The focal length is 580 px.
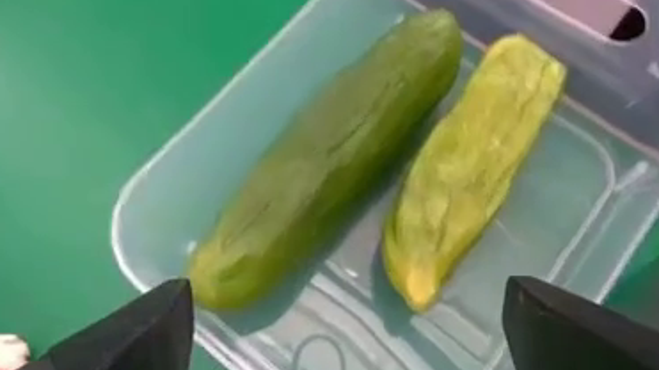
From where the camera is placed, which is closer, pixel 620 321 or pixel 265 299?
pixel 620 321

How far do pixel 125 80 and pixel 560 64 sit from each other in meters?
0.204

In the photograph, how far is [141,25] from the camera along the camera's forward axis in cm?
30.5

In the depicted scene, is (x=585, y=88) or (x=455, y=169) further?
(x=585, y=88)

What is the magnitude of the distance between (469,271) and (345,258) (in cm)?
5.4

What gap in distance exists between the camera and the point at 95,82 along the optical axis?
28.9cm

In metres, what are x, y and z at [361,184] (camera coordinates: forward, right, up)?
(0.234, 0.012, 0.000)

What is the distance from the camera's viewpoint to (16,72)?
11.43 inches

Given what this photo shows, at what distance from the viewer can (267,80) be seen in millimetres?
207

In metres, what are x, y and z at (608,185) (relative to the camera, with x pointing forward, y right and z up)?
(0.269, 0.125, -0.001)

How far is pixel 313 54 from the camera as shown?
8.90 inches

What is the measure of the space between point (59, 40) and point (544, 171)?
254mm

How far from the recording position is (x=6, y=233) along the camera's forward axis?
25.3 centimetres

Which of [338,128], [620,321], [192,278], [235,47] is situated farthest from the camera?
[235,47]

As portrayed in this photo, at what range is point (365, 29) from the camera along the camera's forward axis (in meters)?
0.255

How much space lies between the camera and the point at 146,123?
0.280 metres

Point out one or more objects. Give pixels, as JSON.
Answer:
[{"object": "clear basket", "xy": [645, 89]}]

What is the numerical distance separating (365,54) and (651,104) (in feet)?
0.405
